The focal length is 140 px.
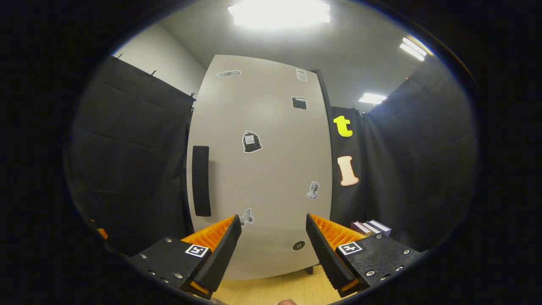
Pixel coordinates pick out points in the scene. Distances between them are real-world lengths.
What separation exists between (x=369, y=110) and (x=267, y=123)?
54.72 inches

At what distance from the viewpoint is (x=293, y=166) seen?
30.8 centimetres

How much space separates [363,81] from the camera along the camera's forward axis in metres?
1.835

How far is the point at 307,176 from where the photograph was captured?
31.1 cm

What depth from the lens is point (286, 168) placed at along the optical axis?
304mm

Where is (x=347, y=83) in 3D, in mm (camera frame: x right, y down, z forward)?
(1535, -1664, 2045)

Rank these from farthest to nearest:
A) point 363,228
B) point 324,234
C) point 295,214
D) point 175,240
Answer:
point 363,228, point 295,214, point 324,234, point 175,240

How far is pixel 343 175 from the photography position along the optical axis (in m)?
0.963

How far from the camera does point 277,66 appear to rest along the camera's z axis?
337 mm

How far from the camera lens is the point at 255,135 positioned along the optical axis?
0.296 m

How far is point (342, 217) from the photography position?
0.835 metres

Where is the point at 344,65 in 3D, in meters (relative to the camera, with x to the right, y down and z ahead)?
(1.293, -1.800, 1.607)

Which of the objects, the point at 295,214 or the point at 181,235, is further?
the point at 181,235

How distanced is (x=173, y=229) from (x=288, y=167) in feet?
3.610

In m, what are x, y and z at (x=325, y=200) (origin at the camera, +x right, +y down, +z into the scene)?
(0.139, 0.131, 0.311)

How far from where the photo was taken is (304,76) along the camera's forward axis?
1.167ft

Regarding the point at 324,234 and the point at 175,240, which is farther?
the point at 324,234

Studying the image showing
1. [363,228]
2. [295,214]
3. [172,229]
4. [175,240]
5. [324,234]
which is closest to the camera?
[175,240]

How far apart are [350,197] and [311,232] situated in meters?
0.997

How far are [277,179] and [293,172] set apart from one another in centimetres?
4.3

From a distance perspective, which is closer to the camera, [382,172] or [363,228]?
[363,228]

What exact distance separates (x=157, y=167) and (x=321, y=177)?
1.040m

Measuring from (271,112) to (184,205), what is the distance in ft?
3.060
